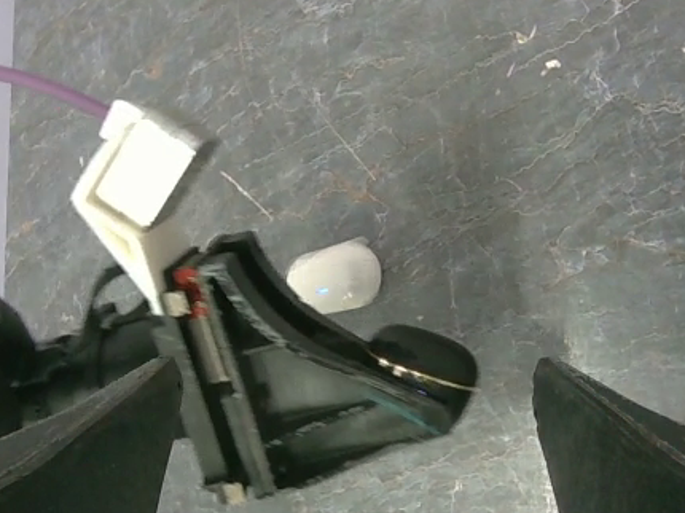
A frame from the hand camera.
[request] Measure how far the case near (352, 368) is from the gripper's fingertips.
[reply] roughly 107 mm
